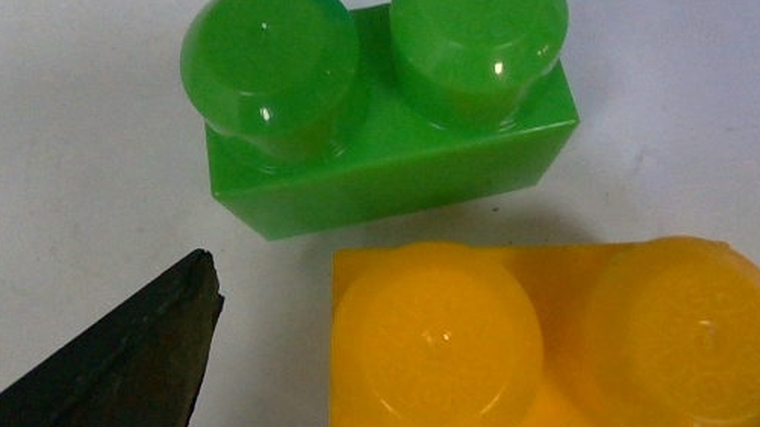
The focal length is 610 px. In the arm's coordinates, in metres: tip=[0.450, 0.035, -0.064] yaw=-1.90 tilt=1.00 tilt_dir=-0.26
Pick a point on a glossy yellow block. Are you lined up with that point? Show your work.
Glossy yellow block: pixel (562, 353)
Spot straight below the gripper: (453, 290)
Error right in the picture ~ 0.015 m
Error up in the picture ~ -0.013 m
Picture right, in the arm's axes = (cos(yaw), sin(yaw)) = (cos(-1.90), sin(-1.90)) = (-0.323, -0.946)
Picture up, in the arm's axes = (-sin(yaw), cos(yaw)) = (0.946, -0.323)
Move = error right * picture right + error up * picture up = 0.015 * (-0.323, -0.946) + (-0.013) * (0.946, -0.323) = (-0.017, -0.010) m
Goal = tip + move = (0.450, 0.035) + (-0.017, -0.010) = (0.433, 0.025) m
Distance to move = sqrt((-0.017)**2 + (-0.010)**2) = 0.01972 m
Lined up (within 0.02 m)? 0.01972 < 0.02, so yes
